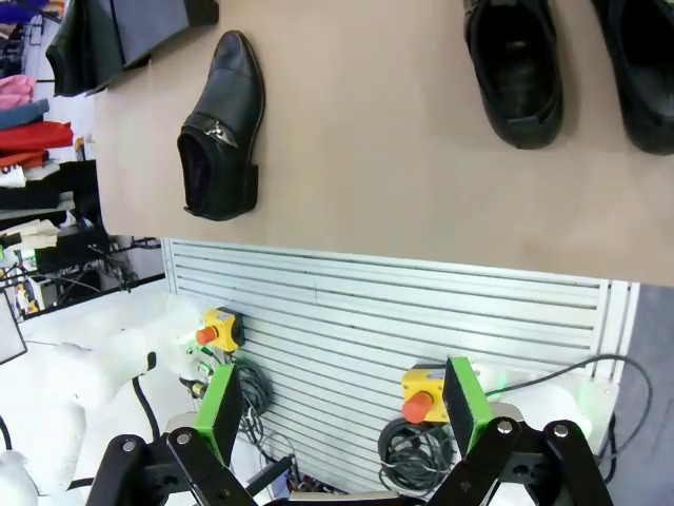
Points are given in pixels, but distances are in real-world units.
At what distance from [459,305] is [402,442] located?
0.28 meters

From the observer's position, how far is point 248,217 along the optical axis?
563 millimetres

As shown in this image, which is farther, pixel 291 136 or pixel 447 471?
pixel 447 471

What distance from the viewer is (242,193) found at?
0.50 meters

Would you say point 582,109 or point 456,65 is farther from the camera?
point 456,65

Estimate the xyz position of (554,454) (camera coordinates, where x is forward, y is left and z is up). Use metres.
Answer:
(0.090, -0.064, -0.057)

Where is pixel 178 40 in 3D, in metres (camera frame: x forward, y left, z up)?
(0.570, 0.287, 0.396)

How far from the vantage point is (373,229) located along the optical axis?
0.45 m

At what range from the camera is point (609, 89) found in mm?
269

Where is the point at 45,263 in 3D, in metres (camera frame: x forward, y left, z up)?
(2.335, 2.239, -0.020)

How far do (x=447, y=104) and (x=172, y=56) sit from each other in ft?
1.70

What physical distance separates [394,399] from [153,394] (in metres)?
0.76

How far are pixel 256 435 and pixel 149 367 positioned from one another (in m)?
0.34

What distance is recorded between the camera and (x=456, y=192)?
0.38 meters

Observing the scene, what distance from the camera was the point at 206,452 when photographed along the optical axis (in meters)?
0.10

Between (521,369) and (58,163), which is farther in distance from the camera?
(58,163)

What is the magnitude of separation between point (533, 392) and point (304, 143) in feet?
1.53

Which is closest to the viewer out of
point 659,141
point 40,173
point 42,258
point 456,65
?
point 659,141

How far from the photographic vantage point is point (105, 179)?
32.45 inches

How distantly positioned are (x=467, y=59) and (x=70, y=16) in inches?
31.00

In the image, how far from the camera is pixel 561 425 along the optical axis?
0.326ft

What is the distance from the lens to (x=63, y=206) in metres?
1.55

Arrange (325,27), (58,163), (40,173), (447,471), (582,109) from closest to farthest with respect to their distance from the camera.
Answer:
(582,109), (325,27), (447,471), (40,173), (58,163)
